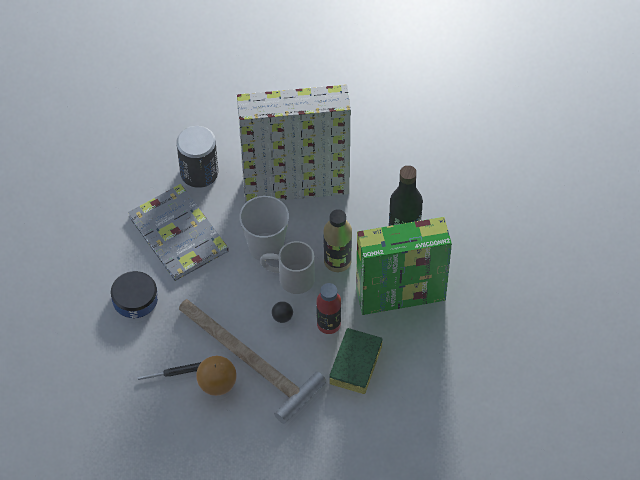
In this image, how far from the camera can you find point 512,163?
11.609ft

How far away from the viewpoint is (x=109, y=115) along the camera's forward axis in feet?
11.82

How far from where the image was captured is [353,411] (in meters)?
3.26

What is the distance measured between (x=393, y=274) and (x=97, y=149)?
2.242 feet

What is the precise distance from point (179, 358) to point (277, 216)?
32.4cm

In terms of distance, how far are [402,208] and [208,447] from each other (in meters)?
0.55

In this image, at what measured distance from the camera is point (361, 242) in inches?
126.32

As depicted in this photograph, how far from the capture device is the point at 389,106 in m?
3.61

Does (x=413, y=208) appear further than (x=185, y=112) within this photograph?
No

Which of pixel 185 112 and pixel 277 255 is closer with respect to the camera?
pixel 277 255

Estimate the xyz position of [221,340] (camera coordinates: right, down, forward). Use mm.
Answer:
(-179, 182, 3314)

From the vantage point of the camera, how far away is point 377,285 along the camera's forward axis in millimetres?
3280

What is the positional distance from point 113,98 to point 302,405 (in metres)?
0.78

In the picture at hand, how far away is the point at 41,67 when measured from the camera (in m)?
3.67

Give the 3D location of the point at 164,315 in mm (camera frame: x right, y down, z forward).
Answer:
(-286, 139, 3364)

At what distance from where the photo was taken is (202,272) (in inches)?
134.35

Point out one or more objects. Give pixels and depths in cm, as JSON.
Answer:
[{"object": "box", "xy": [295, 142], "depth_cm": 333.6}, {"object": "cup", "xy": [264, 225], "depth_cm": 343.5}]
